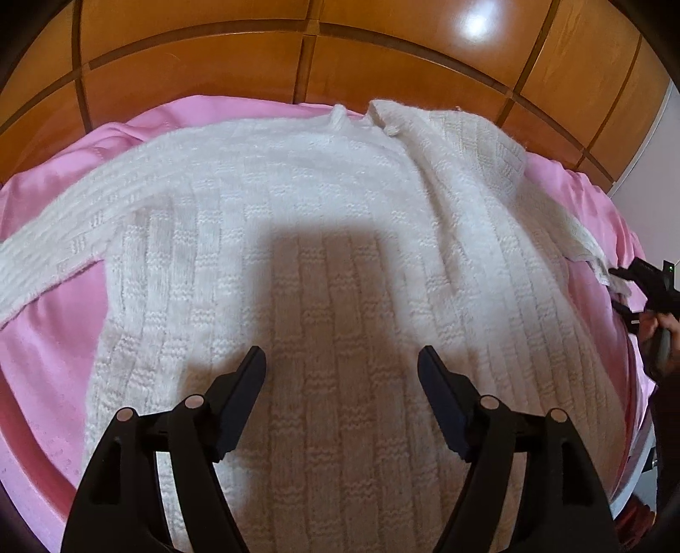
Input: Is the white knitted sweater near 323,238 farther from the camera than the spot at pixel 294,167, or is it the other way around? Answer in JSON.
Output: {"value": "spot at pixel 294,167"}
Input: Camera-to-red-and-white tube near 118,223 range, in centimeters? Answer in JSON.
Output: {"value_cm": null}
